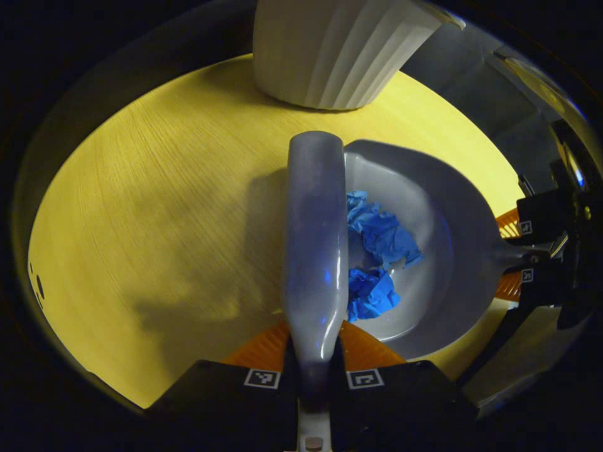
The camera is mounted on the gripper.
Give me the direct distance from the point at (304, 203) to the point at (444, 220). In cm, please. My estimate is 16.7 cm.
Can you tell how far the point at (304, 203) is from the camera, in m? About 0.108 m from the camera.
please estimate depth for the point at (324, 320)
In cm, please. Depth: 9.3 cm.
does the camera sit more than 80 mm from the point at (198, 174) yep
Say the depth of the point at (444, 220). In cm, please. It's 17.7 cm away.
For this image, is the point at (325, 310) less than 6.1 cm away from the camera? nope
